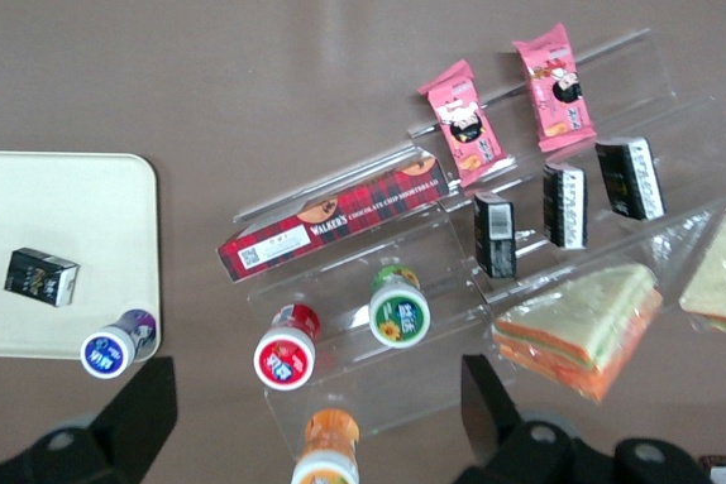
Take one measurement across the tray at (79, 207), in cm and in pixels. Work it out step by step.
Actual size ≈ 26.9 cm
Edge pixels: (51, 153), (51, 358)
Size in the image = 358 - 153 = 205 px
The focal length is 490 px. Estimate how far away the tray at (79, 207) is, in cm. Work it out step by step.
Distance from the camera = focal length · actual size / size in the image = 490 · 26.9 / 205 = 64.3 cm
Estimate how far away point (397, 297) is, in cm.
43.0
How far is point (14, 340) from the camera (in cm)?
63.3
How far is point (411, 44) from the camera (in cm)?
57.2
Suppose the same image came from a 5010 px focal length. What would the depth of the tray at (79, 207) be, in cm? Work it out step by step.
Distance from the camera = focal length · actual size / size in the image = 5010 · 26.9 / 205 = 657.4 cm
